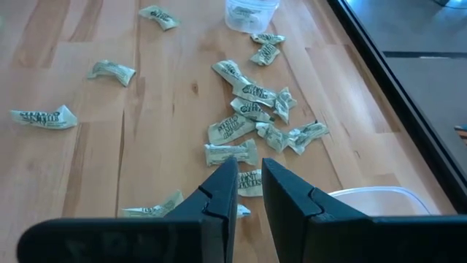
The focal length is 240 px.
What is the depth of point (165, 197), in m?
0.225
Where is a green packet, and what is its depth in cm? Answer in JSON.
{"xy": [263, 58], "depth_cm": 33.6}
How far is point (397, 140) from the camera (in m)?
0.305
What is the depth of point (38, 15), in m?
0.327
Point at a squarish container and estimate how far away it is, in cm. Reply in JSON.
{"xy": [249, 13], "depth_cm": 34.8}
